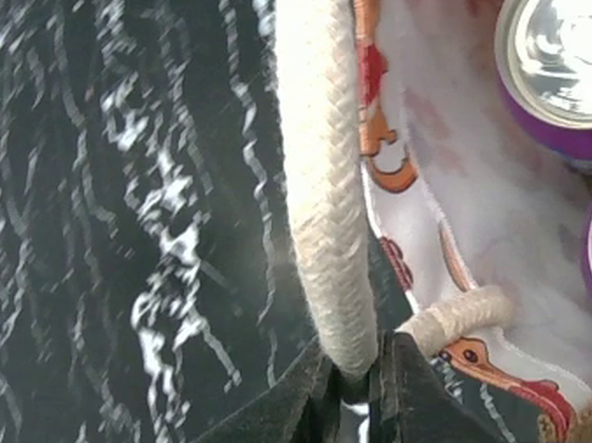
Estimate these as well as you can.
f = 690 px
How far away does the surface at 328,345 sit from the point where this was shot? about 4.7 inches
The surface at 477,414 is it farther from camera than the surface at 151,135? no
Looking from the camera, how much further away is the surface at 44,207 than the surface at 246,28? about 3.4 inches
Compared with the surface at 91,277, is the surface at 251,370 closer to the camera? yes
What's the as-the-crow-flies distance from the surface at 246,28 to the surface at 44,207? about 7.6 inches
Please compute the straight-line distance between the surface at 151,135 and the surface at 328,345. about 13.4 inches
